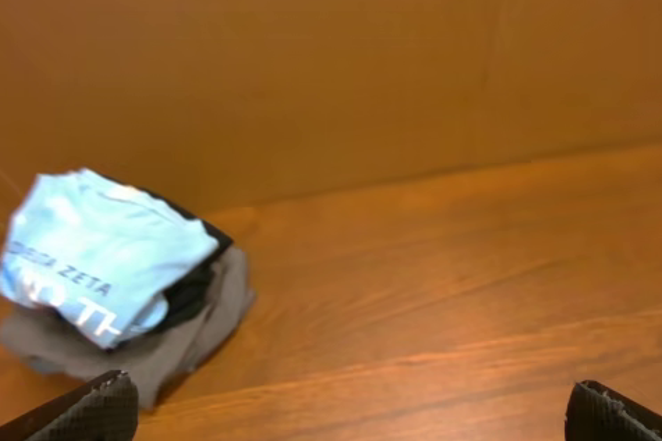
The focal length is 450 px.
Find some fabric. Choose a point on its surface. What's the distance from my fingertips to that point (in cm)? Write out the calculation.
Where the fingertips would meet: at (350, 396), depth ~ 9.5 cm
Fabric: at (100, 248), depth ~ 54.5 cm
Ahead = object depth - fingertip depth = 54.5 - 9.5 = 45.0 cm
Right of the fingertips ~ -30.8 cm
Down from the fingertips ~ -1.9 cm
Distance = sqrt(ahead**2 + right**2 + down**2) = sqrt(45.0**2 + (-30.8)**2 + (-1.9)**2) = 54.6 cm
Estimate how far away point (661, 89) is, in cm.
88.5
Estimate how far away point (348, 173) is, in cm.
87.1
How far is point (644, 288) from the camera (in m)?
0.723
